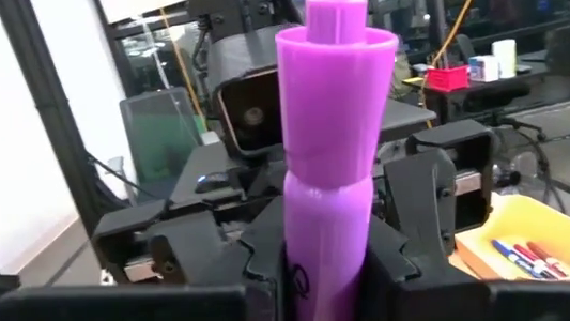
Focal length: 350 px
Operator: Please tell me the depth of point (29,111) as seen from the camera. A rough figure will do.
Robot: 2.81 m
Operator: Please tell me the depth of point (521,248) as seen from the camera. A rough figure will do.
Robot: 0.58 m
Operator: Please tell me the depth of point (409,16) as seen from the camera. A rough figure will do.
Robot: 3.64 m
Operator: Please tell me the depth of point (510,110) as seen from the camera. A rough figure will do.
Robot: 3.57 m
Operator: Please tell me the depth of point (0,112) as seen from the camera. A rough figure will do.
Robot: 2.57 m
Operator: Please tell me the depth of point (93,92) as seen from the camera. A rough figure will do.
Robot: 3.41 m
